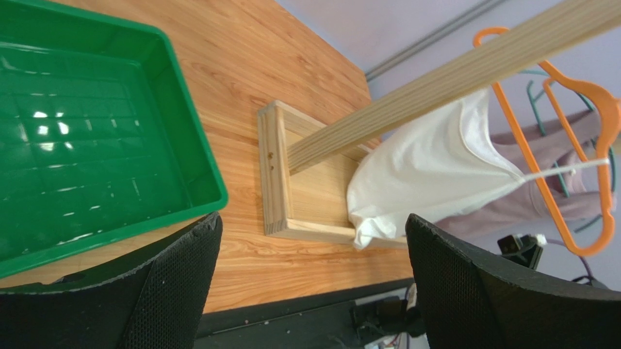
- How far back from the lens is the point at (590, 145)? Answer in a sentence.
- The point at (590, 145) has a depth from the camera of 61 cm.
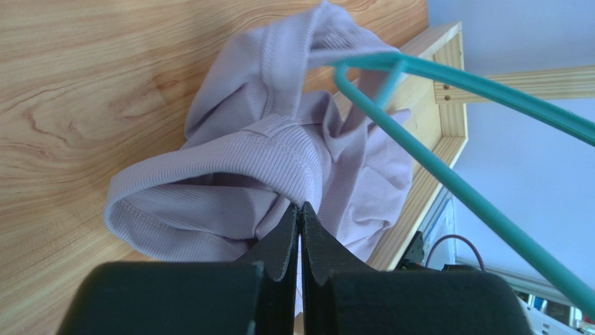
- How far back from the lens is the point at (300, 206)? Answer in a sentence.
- The point at (300, 206) has a depth from the camera of 14 cm.
